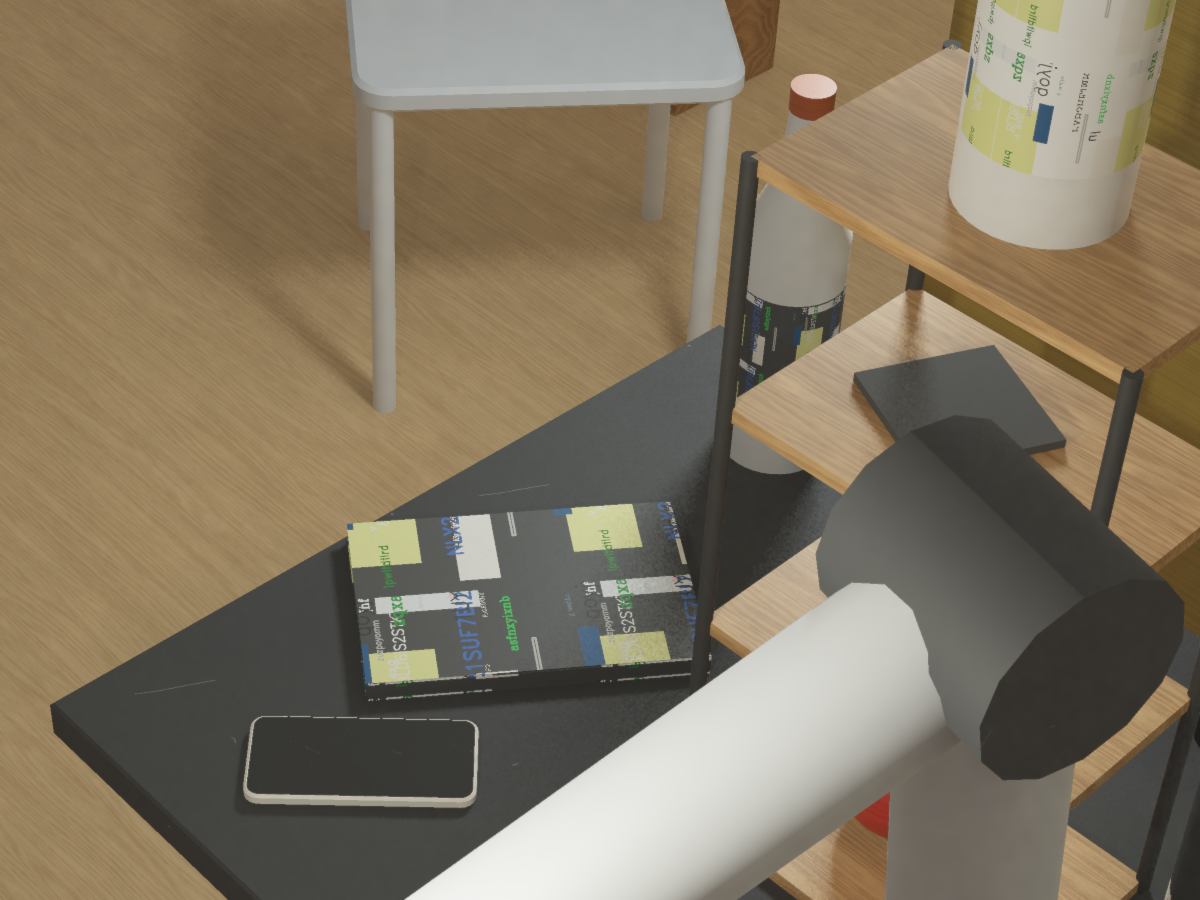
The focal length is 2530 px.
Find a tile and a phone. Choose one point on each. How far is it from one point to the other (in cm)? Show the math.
Tile: pixel (960, 393), depth ≈ 135.7 cm
Phone: pixel (361, 762), depth ≈ 157.0 cm
Offset across the image ≈ 40.8 cm
Depth offset = 157.0 - 135.7 = 21.3 cm
Straight-line distance = sqrt(offset across the image^2 + depth offset^2) = sqrt(40.8^2 + 21.3^2) = 46.0 cm
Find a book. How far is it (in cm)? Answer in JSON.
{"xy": [521, 600], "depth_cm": 167.7}
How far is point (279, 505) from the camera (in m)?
2.93
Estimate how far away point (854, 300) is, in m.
3.28
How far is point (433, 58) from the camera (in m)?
2.82
